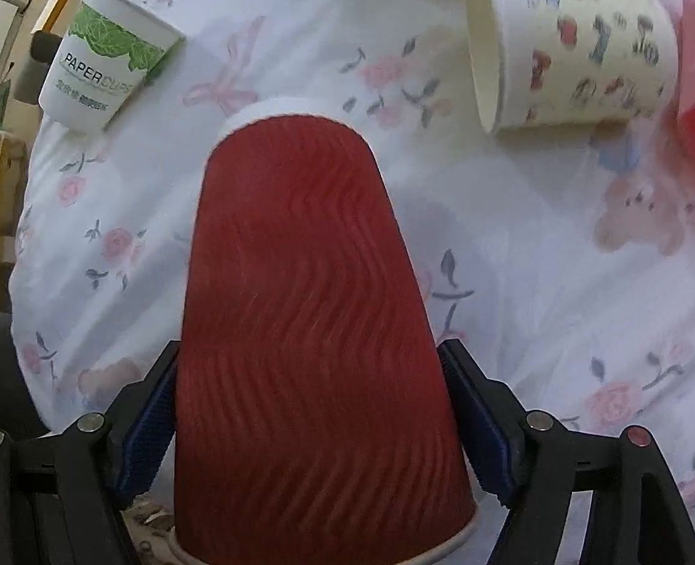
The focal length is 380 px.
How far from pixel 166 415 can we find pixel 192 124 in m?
0.15

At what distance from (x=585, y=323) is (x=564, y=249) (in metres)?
0.03

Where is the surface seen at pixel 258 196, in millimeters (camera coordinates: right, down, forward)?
(-22, -22, 91)

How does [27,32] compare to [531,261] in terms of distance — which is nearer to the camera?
[531,261]

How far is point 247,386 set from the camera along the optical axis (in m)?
0.07

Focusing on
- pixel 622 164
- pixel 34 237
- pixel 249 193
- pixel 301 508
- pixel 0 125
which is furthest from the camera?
pixel 0 125

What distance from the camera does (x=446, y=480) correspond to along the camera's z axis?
0.07 m

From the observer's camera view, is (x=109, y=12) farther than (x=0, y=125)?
No

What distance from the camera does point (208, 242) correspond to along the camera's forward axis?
92mm

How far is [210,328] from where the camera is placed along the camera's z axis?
8.4 cm

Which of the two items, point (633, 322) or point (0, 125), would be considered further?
point (0, 125)

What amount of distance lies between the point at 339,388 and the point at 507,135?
0.12 meters

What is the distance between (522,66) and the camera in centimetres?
8.6

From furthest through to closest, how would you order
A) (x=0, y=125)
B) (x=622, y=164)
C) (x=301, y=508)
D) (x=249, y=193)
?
(x=0, y=125) → (x=622, y=164) → (x=249, y=193) → (x=301, y=508)

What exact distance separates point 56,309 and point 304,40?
20.5cm

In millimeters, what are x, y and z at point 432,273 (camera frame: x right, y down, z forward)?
(32, -3, 141)

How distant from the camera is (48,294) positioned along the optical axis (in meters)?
0.17

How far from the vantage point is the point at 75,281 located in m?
0.17

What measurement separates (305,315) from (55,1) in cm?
216.7

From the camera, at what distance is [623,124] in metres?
0.12

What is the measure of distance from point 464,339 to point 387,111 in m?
0.10

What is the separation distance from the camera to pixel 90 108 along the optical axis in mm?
160

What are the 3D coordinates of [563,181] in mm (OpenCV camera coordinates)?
(84, -36, 125)
